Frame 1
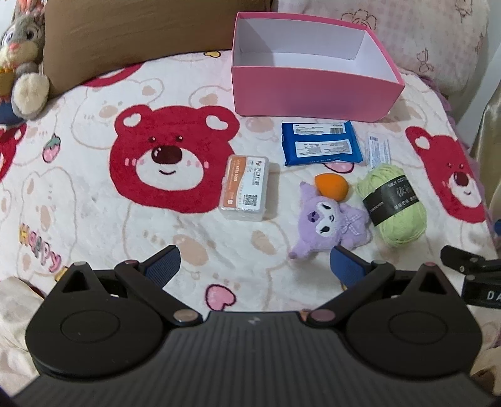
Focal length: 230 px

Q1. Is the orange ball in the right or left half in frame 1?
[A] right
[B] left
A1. A

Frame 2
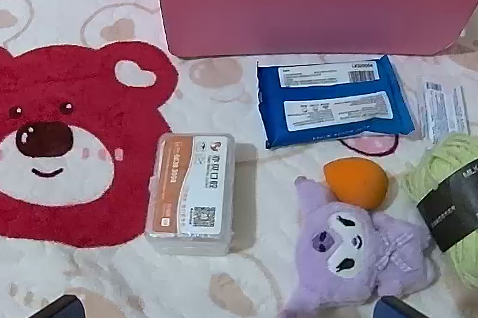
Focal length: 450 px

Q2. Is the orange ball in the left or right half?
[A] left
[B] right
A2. B

